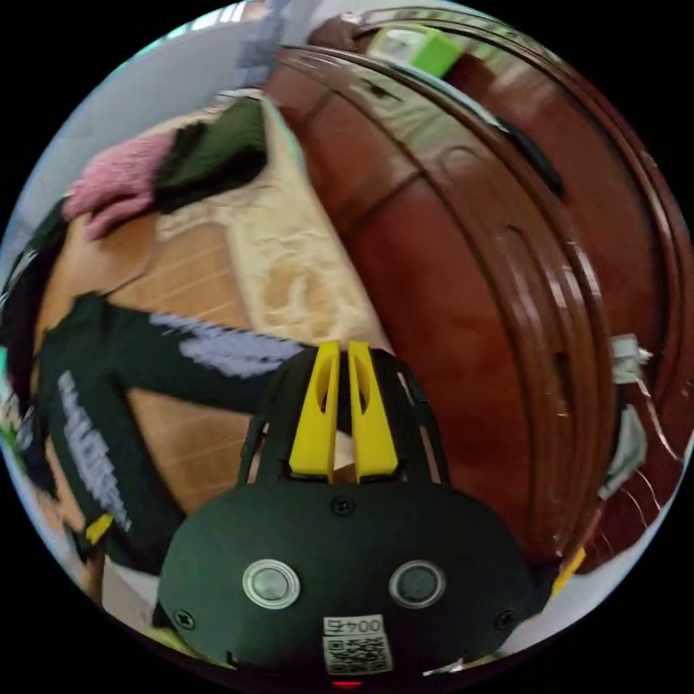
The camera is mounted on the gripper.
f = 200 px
how far away is the spot at pixel column 336, row 329 from the camera in this shot
No need to be exact. 0.36 m
